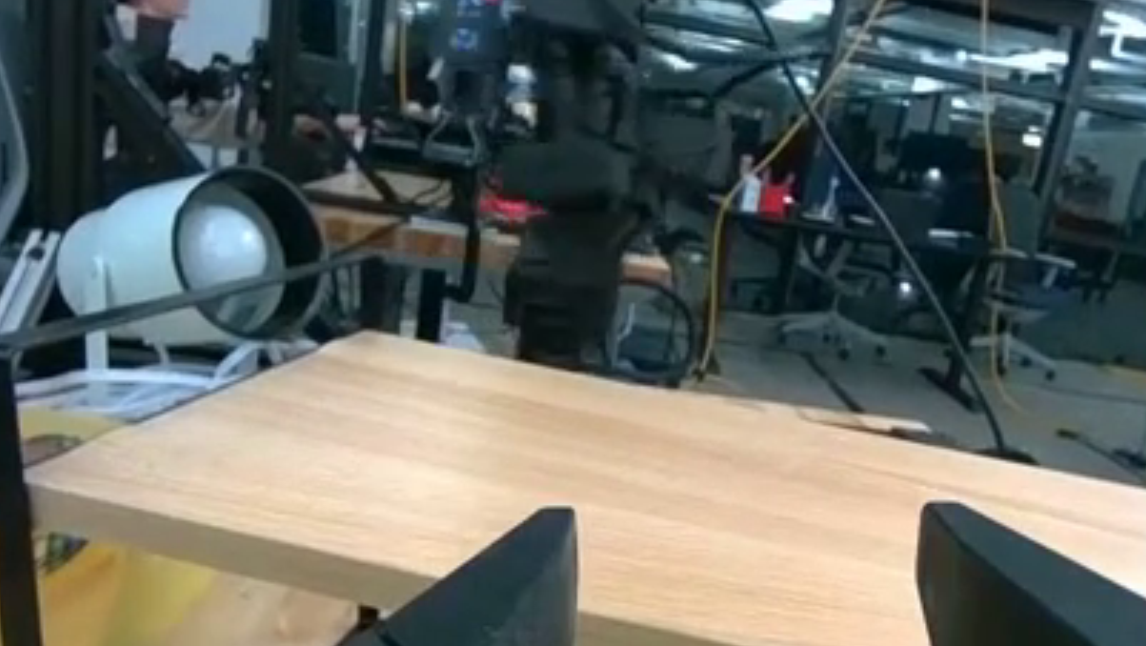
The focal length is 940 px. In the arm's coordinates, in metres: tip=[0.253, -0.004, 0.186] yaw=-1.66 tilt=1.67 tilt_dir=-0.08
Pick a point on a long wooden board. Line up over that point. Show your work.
Long wooden board: pixel (715, 535)
Spot straight below the gripper: below the image
Gap right in the image ≈ 0.008 m
Gap up in the image ≈ 0.152 m
Image right, in the arm's axes = (cos(yaw), sin(yaw)) = (cos(-1.66), sin(-1.66)) = (-0.089, -0.996)
Image up, in the arm's axes = (-sin(yaw), cos(yaw)) = (0.996, -0.089)
Move = gap right * image right + gap up * image up = 0.008 * (-0.089, -0.996) + 0.152 * (0.996, -0.089) = (0.151, -0.021) m
Goal = tip + move = (0.253, -0.004) + (0.151, -0.021) = (0.404, -0.025) m
Length of the move = sqrt(0.151^2 + (-0.021)^2) = 0.152 m
Already lined up (within 0.02 m)? 0.152 >= 0.02, so no
